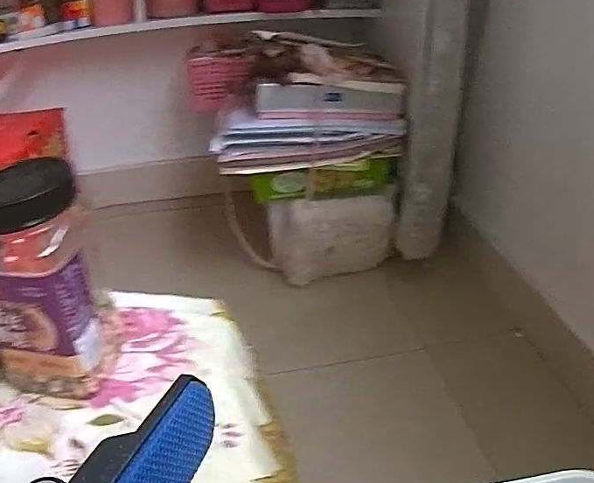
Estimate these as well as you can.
What distance is the surface at (x=351, y=405) from the camera at in inches?
Answer:
28.4 in
Please tell me the depth of the surface at (x=208, y=192) as seen from the camera. Report lengths in inches.
Answer:
51.5 in
Give me the depth of the surface at (x=59, y=434). Report lengths in inches.
Answer:
14.3 in
20 in: is the surface at (x=518, y=50) farther than that from the camera?
Answer:
yes
